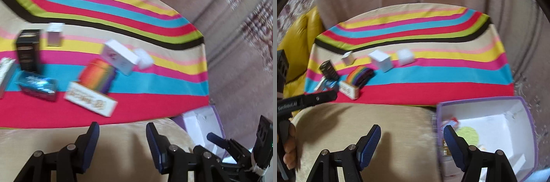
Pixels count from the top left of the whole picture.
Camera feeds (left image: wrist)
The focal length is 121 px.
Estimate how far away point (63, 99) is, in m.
0.186
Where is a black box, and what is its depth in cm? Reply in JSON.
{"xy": [27, 50], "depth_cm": 11.8}
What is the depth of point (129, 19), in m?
0.443
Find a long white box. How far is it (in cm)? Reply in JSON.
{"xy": [91, 102], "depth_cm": 18.2}
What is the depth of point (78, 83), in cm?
17.8
